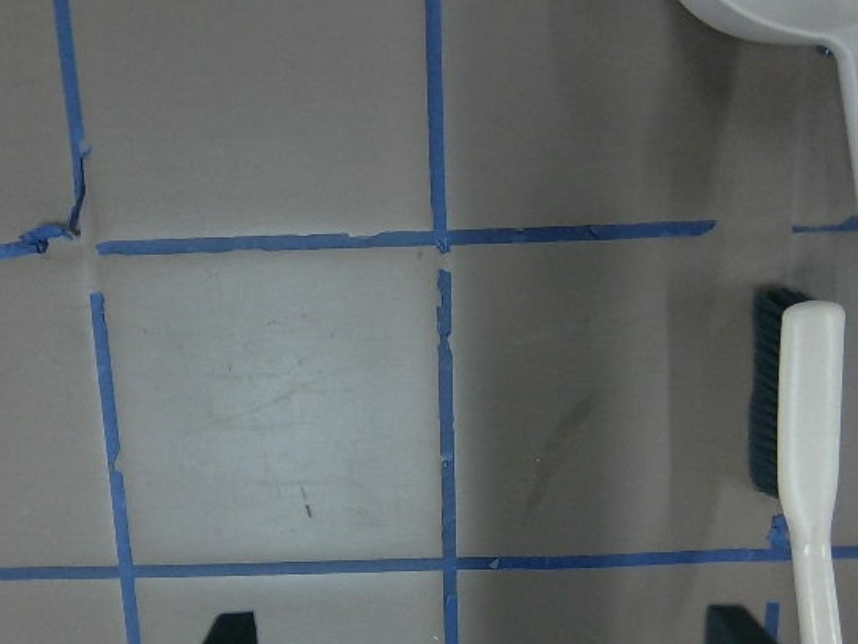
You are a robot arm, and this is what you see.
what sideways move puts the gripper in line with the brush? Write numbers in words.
right two hundred twenty millimetres

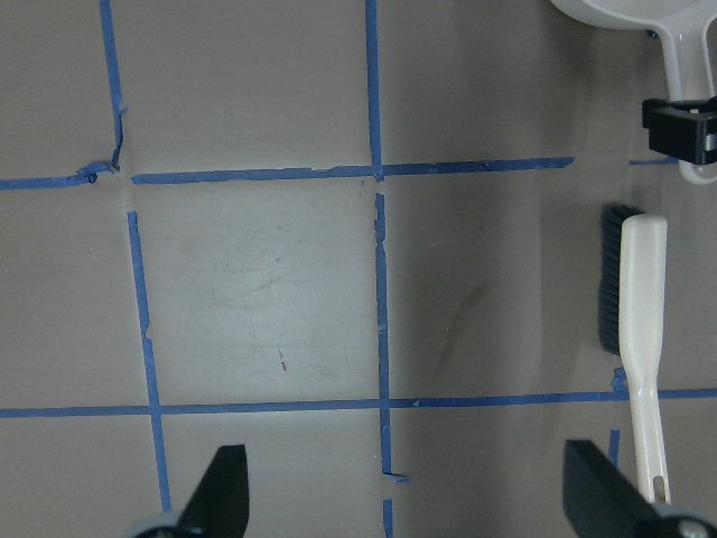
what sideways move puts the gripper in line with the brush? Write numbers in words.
right two hundred twenty-three millimetres

